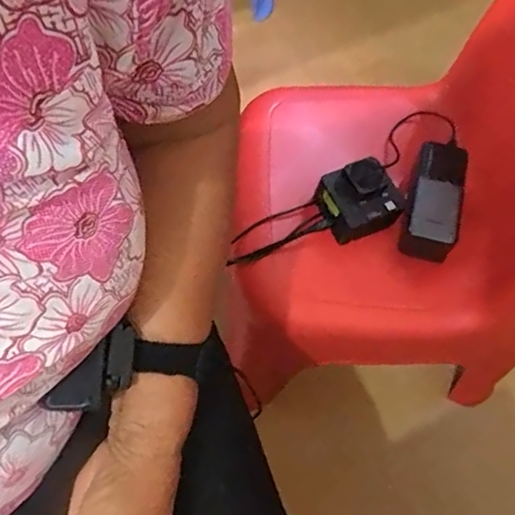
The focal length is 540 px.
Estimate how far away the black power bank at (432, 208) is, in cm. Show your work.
Opposite edges: (451, 140), (428, 260)
Real size ~ 14.1 cm
Size in the image = sqrt((451 - 428)**2 + (260 - 140)**2) = 122 px
Depth = focal length * real size / size in the image = 540 * 14.1 / 122 = 62.4 cm
